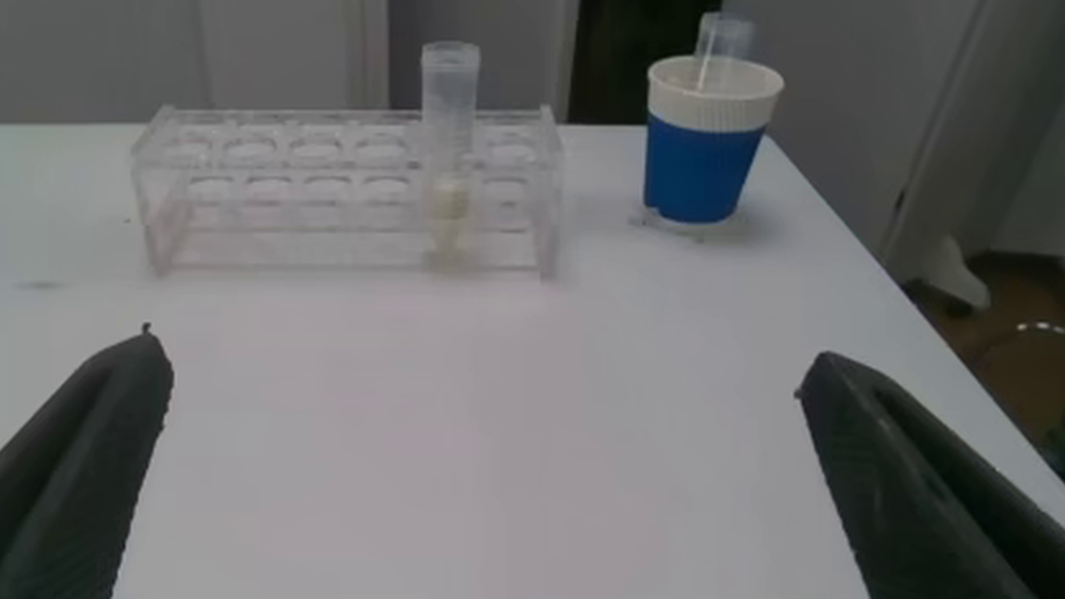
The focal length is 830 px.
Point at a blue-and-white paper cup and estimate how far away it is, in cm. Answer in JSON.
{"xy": [710, 121], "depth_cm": 47.8}
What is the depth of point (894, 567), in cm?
10.0
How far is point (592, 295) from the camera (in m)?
0.46
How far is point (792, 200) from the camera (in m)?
0.56
